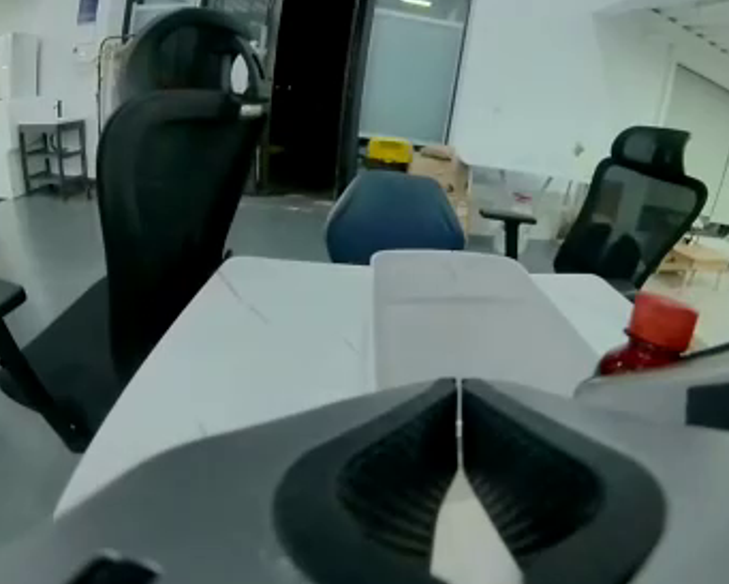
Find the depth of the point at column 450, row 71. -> 249.9 cm
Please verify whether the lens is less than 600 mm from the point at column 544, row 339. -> Yep
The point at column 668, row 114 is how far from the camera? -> 217.9 cm
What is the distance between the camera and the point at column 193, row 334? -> 38.2 cm
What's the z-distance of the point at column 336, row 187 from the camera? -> 315.3 cm
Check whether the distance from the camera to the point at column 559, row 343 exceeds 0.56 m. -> Nope
